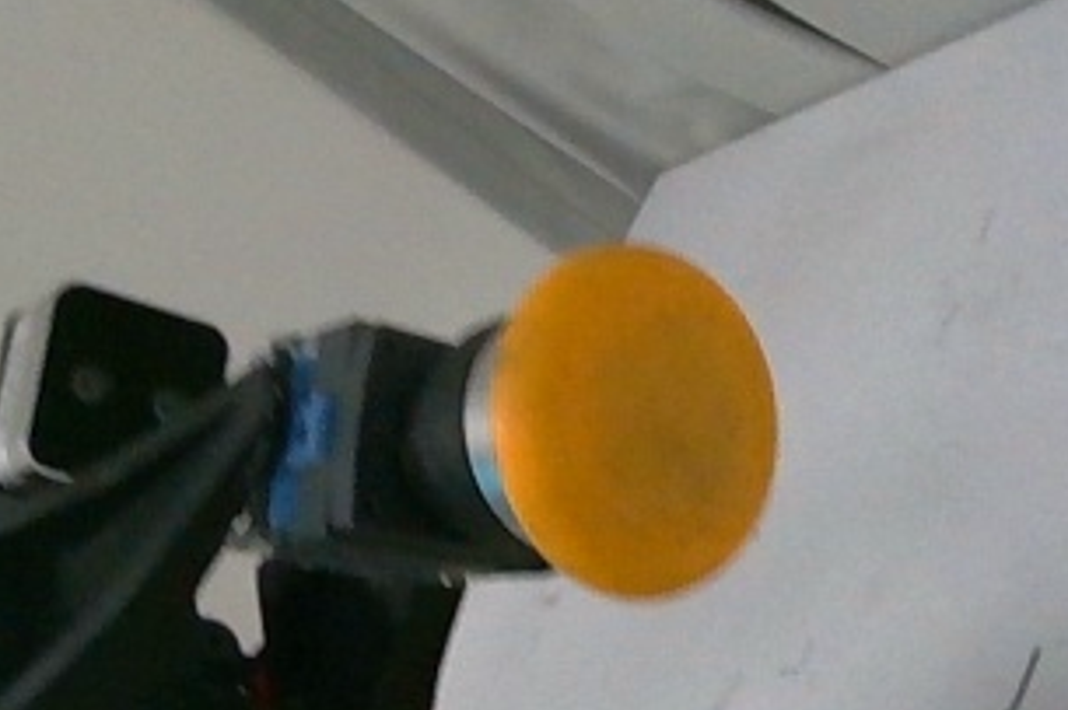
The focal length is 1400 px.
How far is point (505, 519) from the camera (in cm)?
14.7
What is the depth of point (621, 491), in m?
0.142
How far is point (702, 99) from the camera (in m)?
0.878
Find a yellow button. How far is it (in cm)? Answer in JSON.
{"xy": [632, 393], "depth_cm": 14.4}
